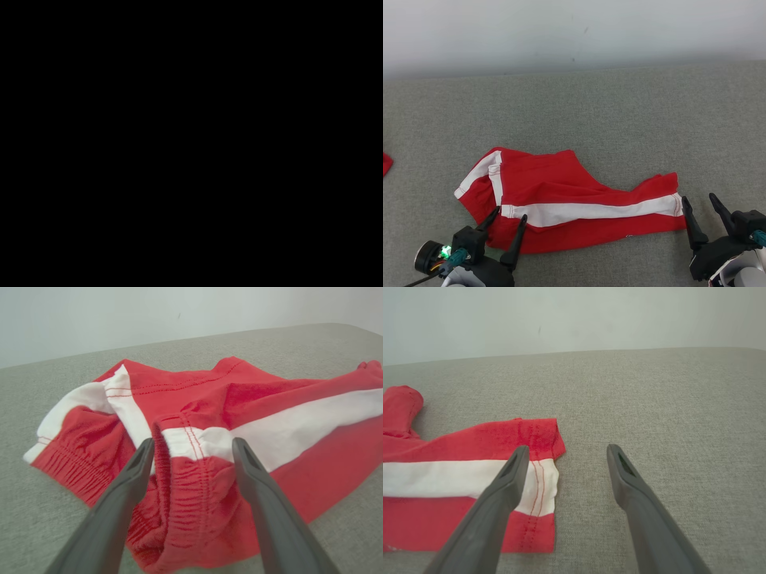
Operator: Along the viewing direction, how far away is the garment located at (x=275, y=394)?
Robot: ~15 cm
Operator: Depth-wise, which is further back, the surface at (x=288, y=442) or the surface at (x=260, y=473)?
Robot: the surface at (x=288, y=442)
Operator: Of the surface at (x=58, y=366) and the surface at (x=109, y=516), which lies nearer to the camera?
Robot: the surface at (x=109, y=516)
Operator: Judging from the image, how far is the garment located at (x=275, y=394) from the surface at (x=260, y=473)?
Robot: ~9 cm
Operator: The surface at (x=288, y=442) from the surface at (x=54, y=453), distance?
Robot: ~15 cm
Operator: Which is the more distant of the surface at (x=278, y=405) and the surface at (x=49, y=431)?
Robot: the surface at (x=278, y=405)
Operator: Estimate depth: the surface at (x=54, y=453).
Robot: ~12 cm
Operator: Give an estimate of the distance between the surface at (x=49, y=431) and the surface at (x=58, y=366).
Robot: ~21 cm
